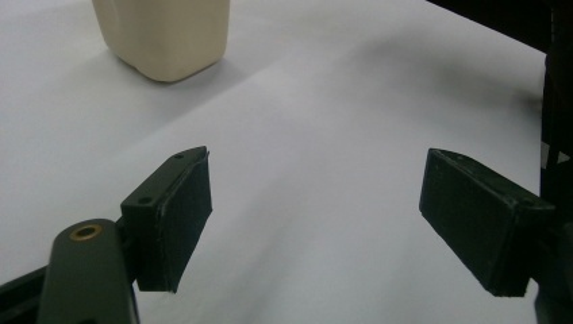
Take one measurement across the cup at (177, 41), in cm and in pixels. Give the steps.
Actual size ≈ 9.4 cm
Edge pixels: (106, 41), (226, 41)
Size in the image = 226 − 106 = 120 px
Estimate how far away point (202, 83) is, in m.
0.251
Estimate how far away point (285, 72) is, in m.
0.285
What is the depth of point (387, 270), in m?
0.181
